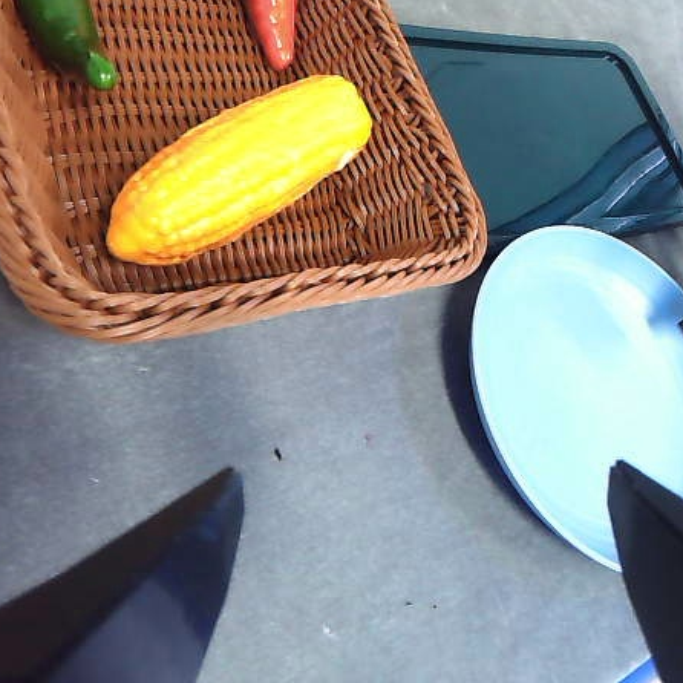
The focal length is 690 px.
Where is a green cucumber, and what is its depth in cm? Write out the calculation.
Position in the image: (58, 9)
Edge pixels: (26, 28), (89, 5)
Span in pixels = √((89 − 26)² + (28 − 5)²) = 67 px
Physical span ≈ 2.7 cm
Depth = focal length × physical span / span in pixels = 690 × 2.7 / 67 = 27.8 cm
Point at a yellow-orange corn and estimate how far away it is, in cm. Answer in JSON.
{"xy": [239, 169], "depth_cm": 27.9}
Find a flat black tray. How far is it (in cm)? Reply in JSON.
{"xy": [539, 118], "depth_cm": 48.6}
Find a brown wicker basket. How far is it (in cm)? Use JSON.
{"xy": [277, 293], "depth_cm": 25.4}
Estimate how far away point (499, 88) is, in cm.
47.8
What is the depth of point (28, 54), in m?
0.294
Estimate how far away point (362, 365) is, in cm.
33.3
